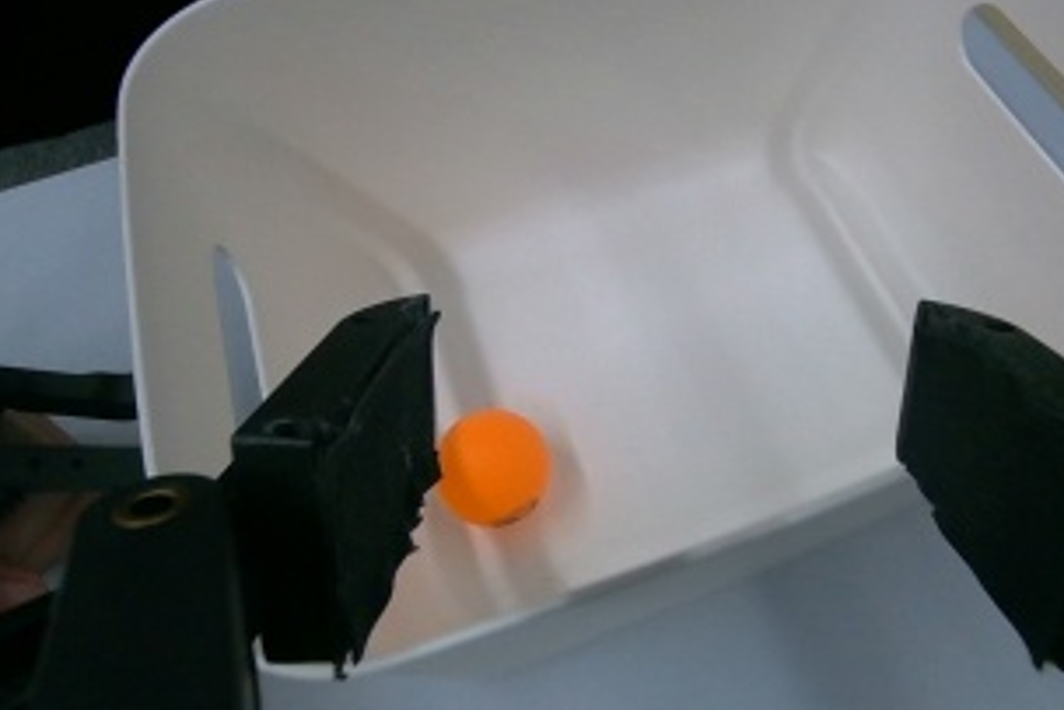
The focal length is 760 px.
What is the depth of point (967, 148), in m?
0.270
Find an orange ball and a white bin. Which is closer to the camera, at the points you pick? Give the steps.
Orange ball: at (495, 452), depth ~ 26.5 cm
White bin: at (607, 113), depth ~ 29.9 cm
Comparison: 26.5 < 29.9
Closer: orange ball
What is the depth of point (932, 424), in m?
0.093
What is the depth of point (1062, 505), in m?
0.072
